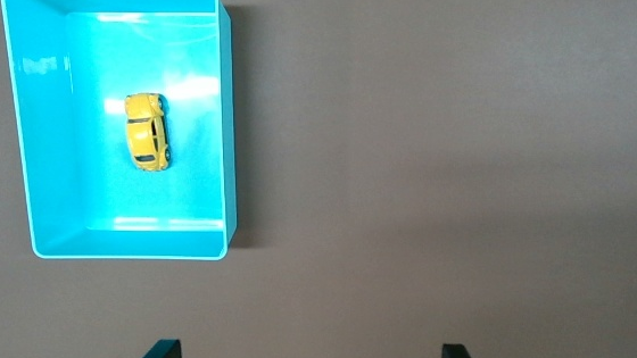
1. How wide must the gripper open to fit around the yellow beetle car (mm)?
46
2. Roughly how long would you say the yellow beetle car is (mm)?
101
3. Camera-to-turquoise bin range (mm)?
587
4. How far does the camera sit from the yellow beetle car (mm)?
576
